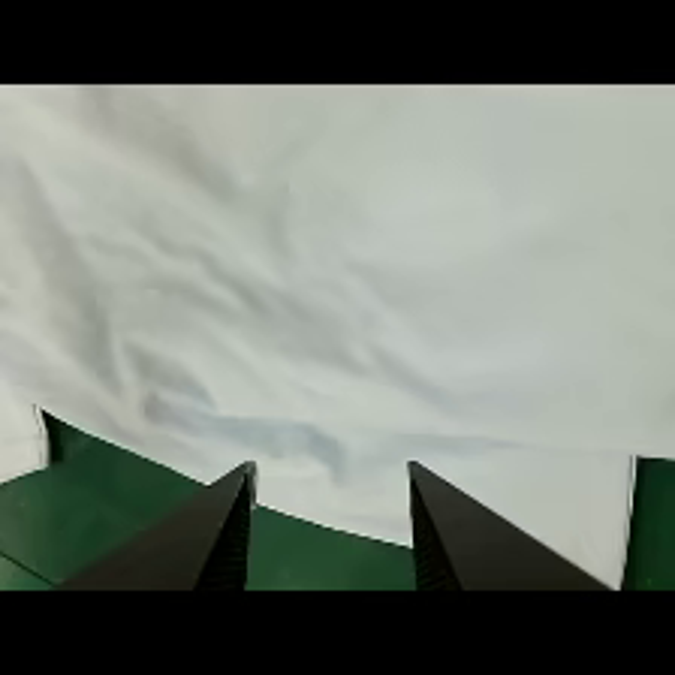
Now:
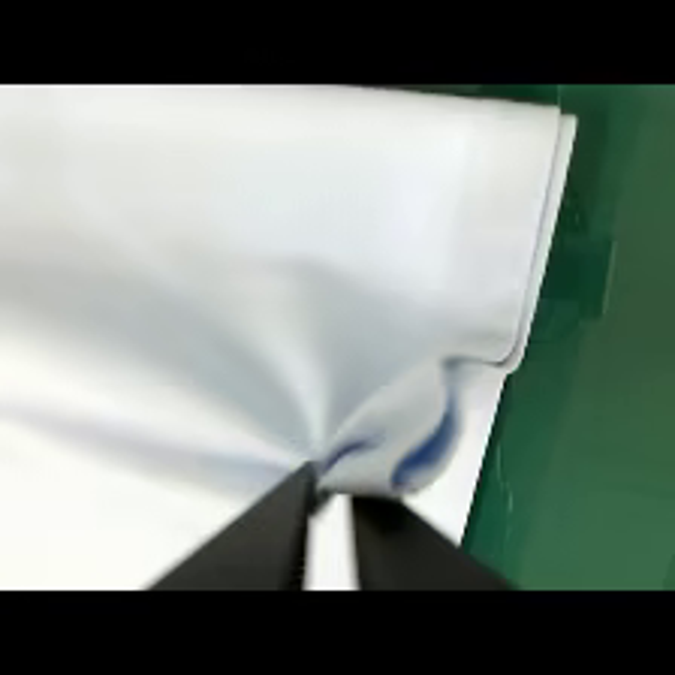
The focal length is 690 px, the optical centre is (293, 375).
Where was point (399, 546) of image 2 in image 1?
on the gripper
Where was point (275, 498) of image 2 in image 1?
on the gripper
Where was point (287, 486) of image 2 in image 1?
on the gripper
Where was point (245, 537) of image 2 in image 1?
on the gripper
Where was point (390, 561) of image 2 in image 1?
on the gripper
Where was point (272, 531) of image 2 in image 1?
on the gripper
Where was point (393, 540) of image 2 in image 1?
on the gripper
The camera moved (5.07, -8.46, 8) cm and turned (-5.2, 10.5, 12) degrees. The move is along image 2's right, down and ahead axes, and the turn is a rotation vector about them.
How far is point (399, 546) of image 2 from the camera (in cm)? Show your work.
In image 1: it moves with the camera, so can't triangulate
Estimated depth ~ 14.1 cm
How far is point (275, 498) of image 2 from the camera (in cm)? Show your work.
In image 1: it moves with the camera, so can't triangulate
Estimated depth ~ 16.9 cm
